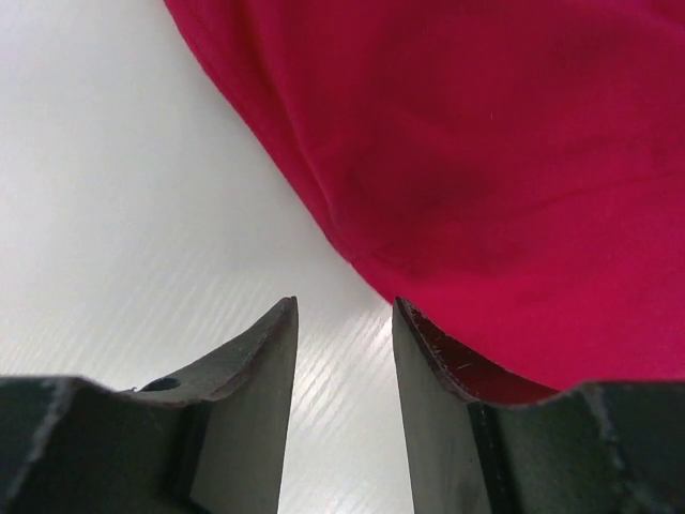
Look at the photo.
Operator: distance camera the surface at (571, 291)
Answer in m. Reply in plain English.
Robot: From the look of it, the surface at (571, 291) is 0.178 meters from the camera.
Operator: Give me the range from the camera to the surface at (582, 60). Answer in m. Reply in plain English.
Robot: Along the camera's viewing axis, the surface at (582, 60) is 0.154 meters out.
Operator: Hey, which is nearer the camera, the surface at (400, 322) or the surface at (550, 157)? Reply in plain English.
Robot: Between the surface at (400, 322) and the surface at (550, 157), the one closer to the camera is the surface at (400, 322).
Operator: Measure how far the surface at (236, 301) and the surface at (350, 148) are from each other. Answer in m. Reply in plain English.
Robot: Between the surface at (236, 301) and the surface at (350, 148), the distance is 0.081 meters.
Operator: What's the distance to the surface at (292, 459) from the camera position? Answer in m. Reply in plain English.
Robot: The surface at (292, 459) lies at roughly 0.202 meters from the camera.
